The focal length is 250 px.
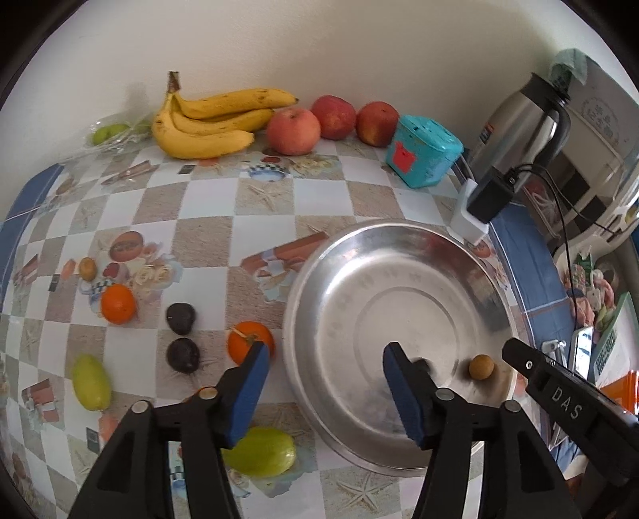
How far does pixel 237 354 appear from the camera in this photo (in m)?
0.16

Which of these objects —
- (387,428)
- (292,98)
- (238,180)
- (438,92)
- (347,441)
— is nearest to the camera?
(347,441)

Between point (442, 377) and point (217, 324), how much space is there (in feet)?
0.70

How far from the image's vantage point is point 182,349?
161mm

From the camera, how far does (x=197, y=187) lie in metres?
0.26

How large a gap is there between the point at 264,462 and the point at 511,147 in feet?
1.74

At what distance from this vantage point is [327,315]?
212 millimetres

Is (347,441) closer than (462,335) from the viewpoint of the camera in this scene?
Yes

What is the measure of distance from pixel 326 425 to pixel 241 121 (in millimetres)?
375

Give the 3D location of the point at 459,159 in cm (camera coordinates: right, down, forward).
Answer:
(26.6, -23.8, 38.3)

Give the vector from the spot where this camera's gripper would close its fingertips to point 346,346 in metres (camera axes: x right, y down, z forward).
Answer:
(0.020, 0.021, 0.074)

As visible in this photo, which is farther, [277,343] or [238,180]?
[238,180]

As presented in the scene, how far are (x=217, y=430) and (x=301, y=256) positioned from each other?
0.19 meters

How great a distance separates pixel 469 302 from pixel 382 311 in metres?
0.11

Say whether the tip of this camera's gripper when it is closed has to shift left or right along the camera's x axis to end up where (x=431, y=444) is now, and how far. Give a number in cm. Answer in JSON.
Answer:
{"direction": "right", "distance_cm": 3.4}

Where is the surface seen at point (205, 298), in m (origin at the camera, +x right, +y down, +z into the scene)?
(-0.106, 0.016, 0.204)

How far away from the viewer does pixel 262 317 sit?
20.5 cm

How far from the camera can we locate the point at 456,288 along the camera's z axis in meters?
0.25

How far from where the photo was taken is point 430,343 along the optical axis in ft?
0.72

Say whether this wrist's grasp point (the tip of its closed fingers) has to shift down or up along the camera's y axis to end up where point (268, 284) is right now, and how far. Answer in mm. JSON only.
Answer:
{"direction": "up", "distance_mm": 32}

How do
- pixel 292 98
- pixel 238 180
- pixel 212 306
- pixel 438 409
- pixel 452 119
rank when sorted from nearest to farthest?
pixel 438 409 < pixel 212 306 < pixel 238 180 < pixel 292 98 < pixel 452 119

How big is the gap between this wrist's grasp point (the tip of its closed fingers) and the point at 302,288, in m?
0.07

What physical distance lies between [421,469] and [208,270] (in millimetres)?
252

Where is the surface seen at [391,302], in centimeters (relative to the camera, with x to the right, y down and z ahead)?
(6.6, 2.0, 23.1)

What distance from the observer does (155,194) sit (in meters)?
0.24

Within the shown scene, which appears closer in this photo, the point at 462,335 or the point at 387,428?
the point at 387,428

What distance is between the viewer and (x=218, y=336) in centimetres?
19.2
